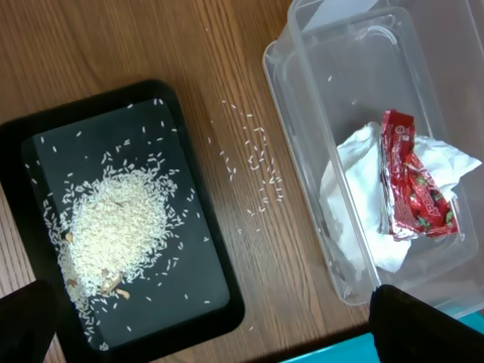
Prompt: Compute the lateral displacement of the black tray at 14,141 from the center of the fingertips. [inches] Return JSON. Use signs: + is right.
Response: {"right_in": -8.2}

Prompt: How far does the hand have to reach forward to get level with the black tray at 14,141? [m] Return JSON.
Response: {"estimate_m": 0.249}

